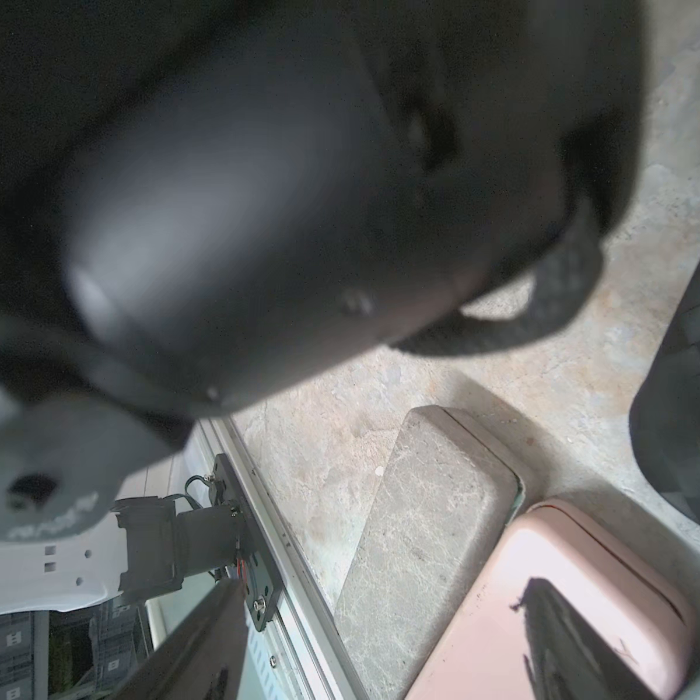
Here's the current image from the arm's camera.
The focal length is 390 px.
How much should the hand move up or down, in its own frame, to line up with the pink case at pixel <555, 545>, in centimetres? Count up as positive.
-3.5
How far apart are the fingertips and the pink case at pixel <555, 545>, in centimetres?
8.6
